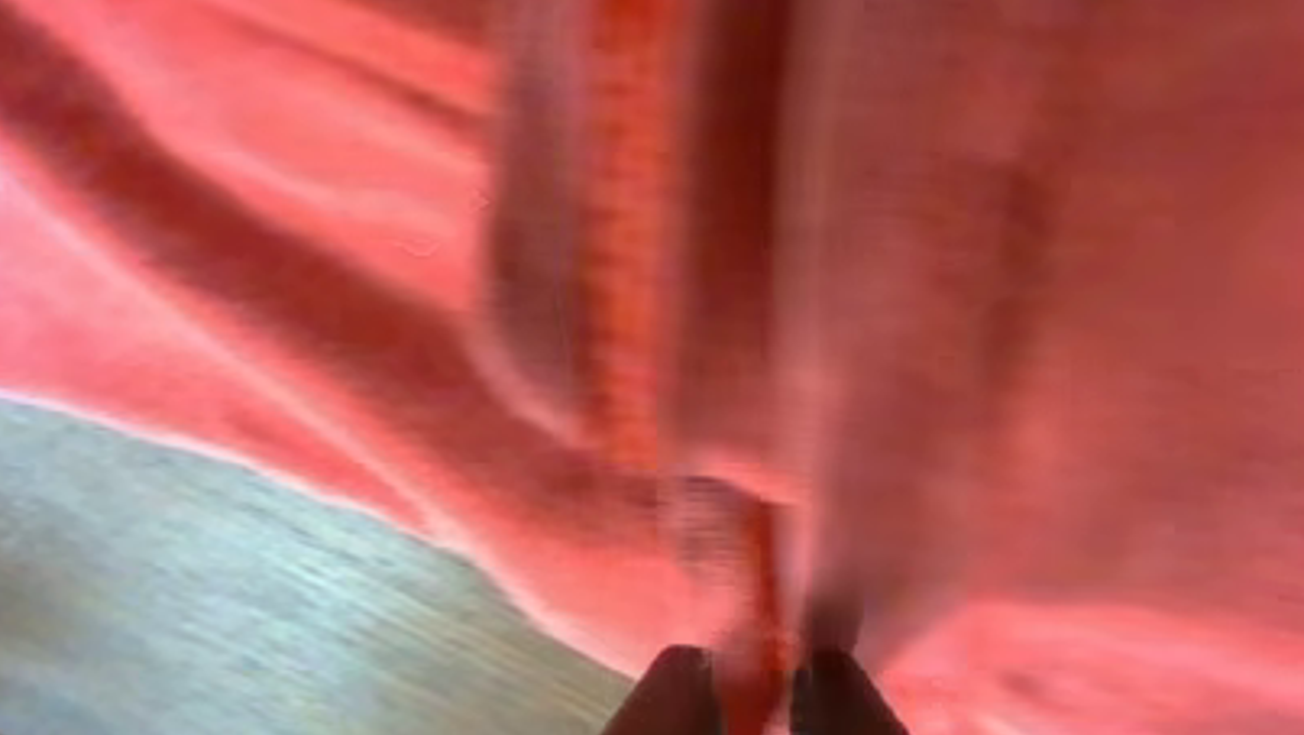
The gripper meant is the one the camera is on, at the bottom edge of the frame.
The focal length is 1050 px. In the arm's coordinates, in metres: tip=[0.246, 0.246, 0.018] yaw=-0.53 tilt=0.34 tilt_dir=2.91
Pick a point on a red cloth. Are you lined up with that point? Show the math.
Red cloth: pixel (1237, 144)
Spot straight below the gripper: (786, 615)
Offset right in the picture ≈ 0.029 m
Offset up in the picture ≈ 0.053 m
Picture right, in the arm's axes = (cos(yaw), sin(yaw)) = (cos(-0.53), sin(-0.53)) = (0.863, -0.506)
Picture up, in the arm's axes = (-sin(yaw), cos(yaw)) = (0.506, 0.863)
Move = offset right × picture right + offset up × picture up = 0.029 × (0.863, -0.506) + 0.053 × (0.506, 0.863) = (0.052, 0.031) m
Target = tip + move = (0.246, 0.246) + (0.052, 0.031) = (0.298, 0.277) m
Distance to move = √(0.052² + 0.031²) = 0.061 m
Lined up (within 0.02 m)? 0.061 ≥ 0.02, so no
